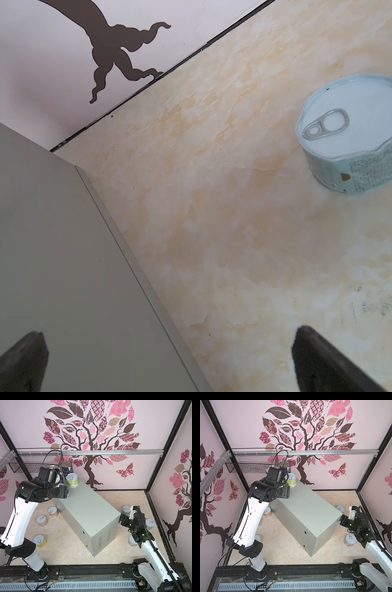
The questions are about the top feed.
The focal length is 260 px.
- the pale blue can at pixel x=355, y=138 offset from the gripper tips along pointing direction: 12.8 cm.
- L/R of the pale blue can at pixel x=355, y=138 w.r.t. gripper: Right.
